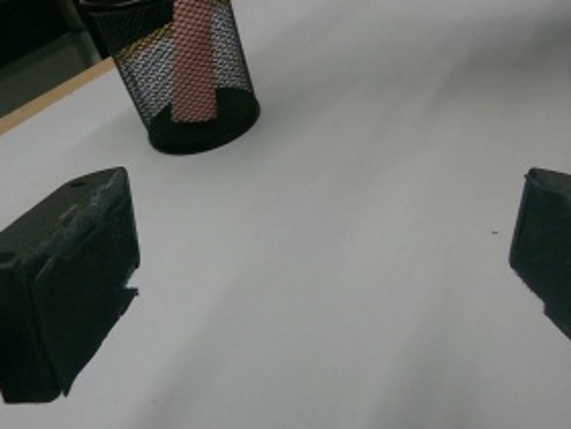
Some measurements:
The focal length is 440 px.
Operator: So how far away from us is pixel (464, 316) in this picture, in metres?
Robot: 0.166
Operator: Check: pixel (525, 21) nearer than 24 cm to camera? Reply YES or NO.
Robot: NO
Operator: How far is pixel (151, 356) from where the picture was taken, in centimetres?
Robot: 18.1
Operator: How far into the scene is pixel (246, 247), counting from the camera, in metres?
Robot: 0.219
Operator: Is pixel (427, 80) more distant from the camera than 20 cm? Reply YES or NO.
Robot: YES
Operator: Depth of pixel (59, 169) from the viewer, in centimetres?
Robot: 31.8
